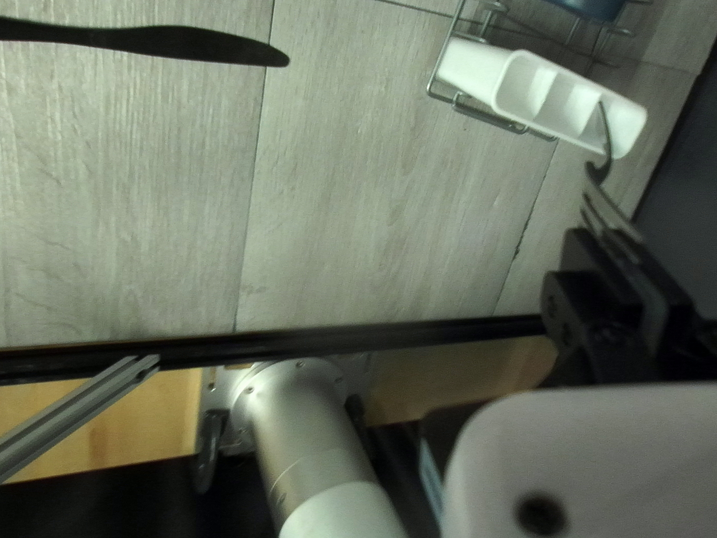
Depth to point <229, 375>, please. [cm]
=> 53.6
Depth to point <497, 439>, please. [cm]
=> 7.6
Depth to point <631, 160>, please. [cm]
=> 59.2
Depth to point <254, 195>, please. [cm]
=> 45.1
